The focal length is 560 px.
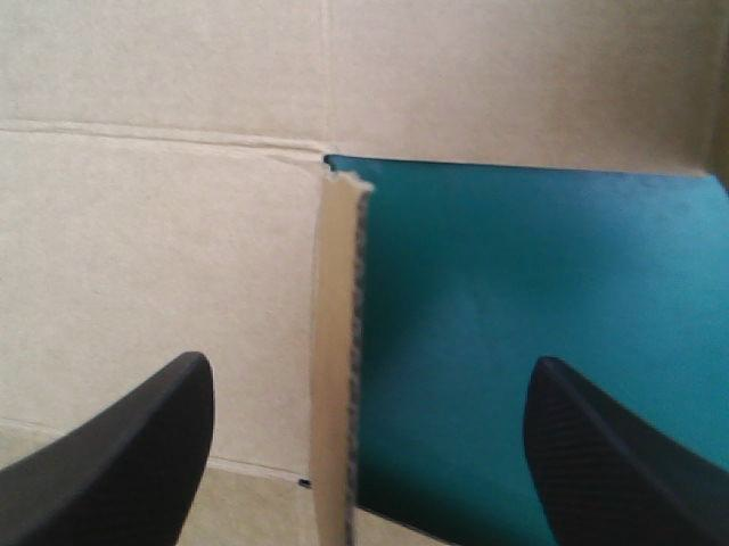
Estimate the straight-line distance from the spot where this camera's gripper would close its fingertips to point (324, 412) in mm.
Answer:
76

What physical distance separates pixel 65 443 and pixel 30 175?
0.144 meters

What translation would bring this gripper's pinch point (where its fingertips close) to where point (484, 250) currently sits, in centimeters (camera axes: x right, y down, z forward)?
(3.5, -3.1, 4.4)

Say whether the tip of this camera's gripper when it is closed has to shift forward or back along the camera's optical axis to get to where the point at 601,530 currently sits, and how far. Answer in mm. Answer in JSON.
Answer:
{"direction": "back", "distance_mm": 35}

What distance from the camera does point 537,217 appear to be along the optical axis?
0.527 ft

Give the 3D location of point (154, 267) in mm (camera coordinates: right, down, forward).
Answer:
(-72, 7, 194)

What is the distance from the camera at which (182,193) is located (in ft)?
0.604

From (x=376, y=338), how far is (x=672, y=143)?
101 mm

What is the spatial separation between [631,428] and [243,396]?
14.0 cm

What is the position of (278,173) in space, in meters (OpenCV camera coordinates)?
(-0.026, -0.023, 0.175)

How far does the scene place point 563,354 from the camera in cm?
16.9

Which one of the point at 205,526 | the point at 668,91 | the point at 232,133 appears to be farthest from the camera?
the point at 205,526

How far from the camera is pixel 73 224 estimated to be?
19.7 centimetres

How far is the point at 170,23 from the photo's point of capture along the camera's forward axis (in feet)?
0.558

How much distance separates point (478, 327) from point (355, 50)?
0.294 feet

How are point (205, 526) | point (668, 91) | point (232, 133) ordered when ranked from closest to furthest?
point (668, 91)
point (232, 133)
point (205, 526)

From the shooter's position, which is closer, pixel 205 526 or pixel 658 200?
pixel 658 200

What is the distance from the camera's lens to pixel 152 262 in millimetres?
193

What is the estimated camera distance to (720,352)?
15.9cm

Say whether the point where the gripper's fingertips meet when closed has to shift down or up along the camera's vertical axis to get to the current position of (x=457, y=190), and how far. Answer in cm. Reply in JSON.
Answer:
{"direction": "up", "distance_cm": 4.9}

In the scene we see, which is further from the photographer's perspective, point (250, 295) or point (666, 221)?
point (250, 295)

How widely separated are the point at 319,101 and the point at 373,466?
124mm

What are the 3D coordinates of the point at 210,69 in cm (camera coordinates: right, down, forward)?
(-4.6, -5.4, 17.1)

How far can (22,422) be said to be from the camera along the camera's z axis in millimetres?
226

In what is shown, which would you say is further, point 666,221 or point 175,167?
point 175,167

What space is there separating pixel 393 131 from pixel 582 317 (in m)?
0.077

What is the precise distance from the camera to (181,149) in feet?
0.590
